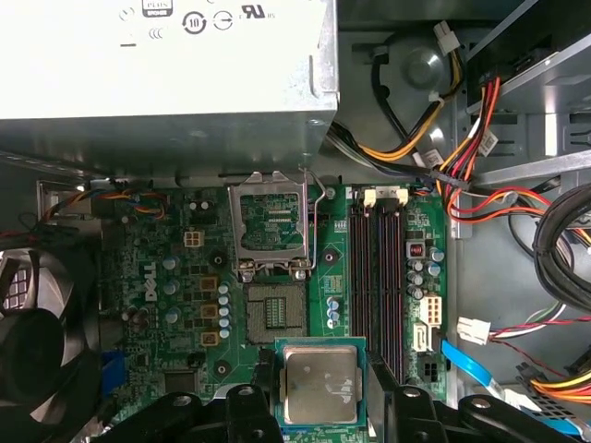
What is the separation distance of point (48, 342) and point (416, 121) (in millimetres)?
250

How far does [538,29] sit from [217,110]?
0.17 m

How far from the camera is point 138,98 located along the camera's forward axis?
0.10m

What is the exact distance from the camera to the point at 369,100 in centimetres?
25.5

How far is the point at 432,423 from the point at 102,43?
0.13 m

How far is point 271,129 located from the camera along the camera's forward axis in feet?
0.42

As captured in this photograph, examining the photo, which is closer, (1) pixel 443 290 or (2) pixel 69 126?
(2) pixel 69 126

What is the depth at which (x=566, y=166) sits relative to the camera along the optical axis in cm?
15.4

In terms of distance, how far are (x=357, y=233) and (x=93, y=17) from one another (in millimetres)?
184

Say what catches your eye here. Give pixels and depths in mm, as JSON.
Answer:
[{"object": "open socket", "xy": [274, 315], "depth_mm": 245}, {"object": "cpu", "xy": [320, 382], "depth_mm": 147}]

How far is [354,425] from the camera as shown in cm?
14.7

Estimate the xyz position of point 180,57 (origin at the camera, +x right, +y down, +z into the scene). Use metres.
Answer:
(-0.033, -0.048, 0.103)

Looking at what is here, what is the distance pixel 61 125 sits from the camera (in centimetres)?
11.3

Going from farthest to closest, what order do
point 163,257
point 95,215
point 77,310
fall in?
point 163,257 → point 95,215 → point 77,310

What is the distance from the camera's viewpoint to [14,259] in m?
0.15

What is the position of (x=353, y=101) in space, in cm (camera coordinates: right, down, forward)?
(4.0, -8.8, 25.5)

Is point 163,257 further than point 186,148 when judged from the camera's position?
Yes

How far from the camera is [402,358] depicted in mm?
244
